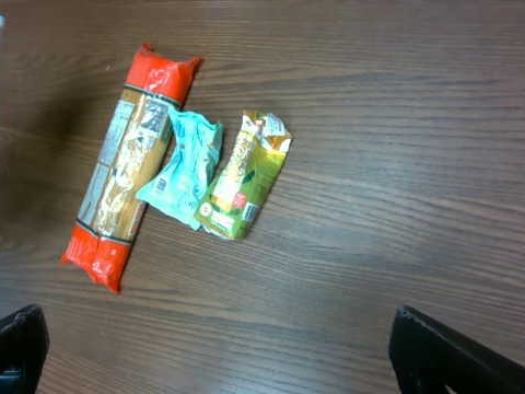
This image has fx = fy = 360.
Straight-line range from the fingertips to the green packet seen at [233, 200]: 0.275 meters.
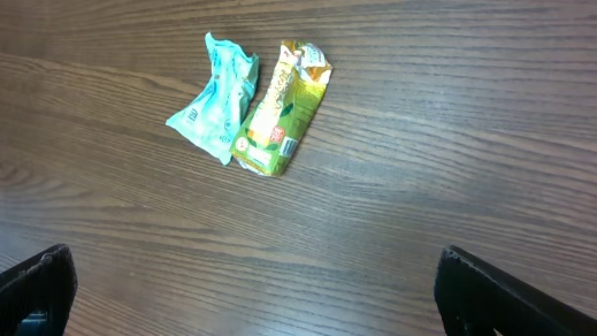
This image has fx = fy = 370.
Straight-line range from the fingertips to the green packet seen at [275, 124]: 0.276 meters.
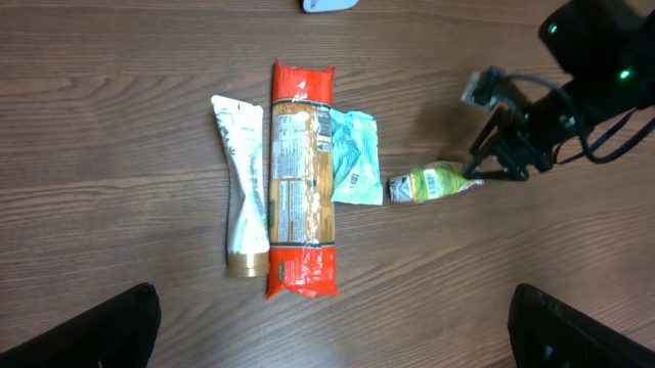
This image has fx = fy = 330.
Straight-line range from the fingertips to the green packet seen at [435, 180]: 0.379 meters.
